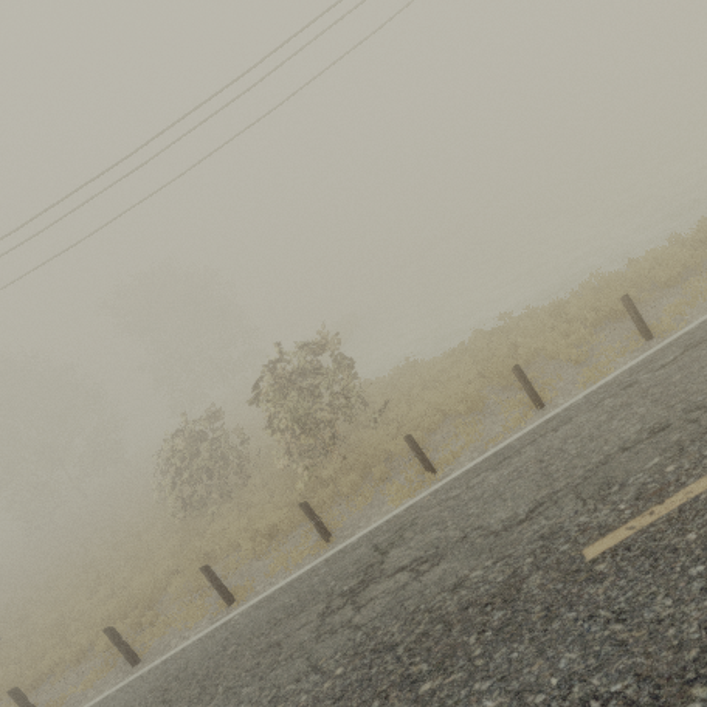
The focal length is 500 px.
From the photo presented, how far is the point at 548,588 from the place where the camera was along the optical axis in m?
5.70

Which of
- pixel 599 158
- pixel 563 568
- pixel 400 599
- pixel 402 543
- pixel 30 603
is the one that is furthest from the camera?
pixel 599 158

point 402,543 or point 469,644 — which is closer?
point 469,644

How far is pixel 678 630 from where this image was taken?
4.40 meters

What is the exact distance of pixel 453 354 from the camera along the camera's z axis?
52.8ft

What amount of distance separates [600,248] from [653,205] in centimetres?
344

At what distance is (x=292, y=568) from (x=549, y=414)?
6.13 m

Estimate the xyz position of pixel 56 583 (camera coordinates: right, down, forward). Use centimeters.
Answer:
(-1197, 924, 2228)

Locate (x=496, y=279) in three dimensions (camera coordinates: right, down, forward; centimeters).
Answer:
(760, -393, 2529)

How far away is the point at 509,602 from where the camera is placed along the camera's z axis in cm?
590

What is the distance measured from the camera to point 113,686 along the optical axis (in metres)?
11.4

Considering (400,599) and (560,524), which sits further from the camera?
(400,599)

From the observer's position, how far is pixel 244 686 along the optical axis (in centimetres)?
795

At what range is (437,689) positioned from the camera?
5585mm

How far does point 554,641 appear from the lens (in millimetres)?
5123

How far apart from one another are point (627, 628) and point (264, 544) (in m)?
9.26

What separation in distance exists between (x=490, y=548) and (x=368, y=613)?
203 centimetres

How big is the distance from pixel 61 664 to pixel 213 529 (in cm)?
475

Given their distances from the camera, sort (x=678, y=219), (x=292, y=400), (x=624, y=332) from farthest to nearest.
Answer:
(x=678, y=219) → (x=292, y=400) → (x=624, y=332)

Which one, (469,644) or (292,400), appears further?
(292,400)
